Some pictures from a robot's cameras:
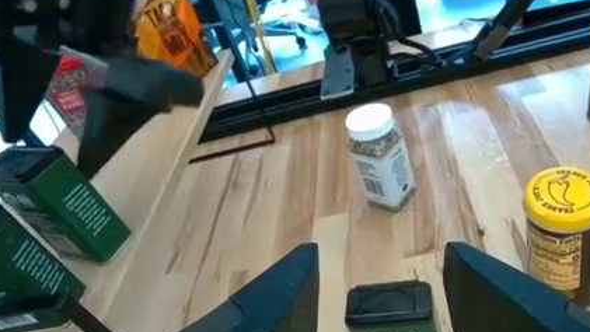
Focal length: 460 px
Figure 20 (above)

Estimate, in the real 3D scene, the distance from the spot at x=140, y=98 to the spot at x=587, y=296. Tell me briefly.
It's about 13 inches.

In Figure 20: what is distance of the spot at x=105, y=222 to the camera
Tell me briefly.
I'd estimate 13 inches.

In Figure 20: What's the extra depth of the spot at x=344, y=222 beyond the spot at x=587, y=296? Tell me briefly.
I'd say 7 inches.

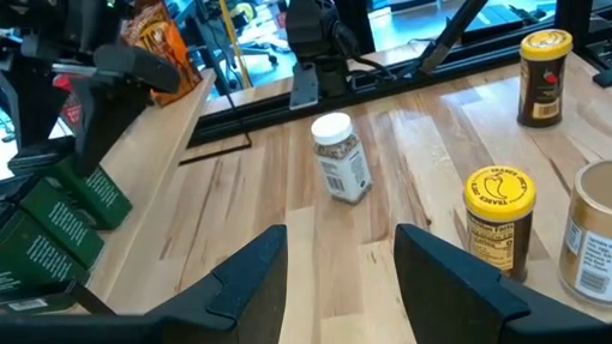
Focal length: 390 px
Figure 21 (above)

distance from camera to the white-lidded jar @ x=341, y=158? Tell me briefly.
About 17 inches from the camera.

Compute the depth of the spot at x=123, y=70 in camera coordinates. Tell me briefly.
That's 10 inches.

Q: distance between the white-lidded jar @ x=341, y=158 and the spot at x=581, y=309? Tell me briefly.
About 10 inches.

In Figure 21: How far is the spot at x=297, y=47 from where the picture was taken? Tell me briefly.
Roughly 24 inches from the viewpoint.

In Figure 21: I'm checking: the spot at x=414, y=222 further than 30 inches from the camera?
No

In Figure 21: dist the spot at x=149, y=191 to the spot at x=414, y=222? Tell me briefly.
About 11 inches.

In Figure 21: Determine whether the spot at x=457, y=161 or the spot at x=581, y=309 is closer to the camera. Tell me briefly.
The spot at x=581, y=309 is nearer the lens.

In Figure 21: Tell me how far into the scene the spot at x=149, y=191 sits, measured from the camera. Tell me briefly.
Its depth is about 14 inches.

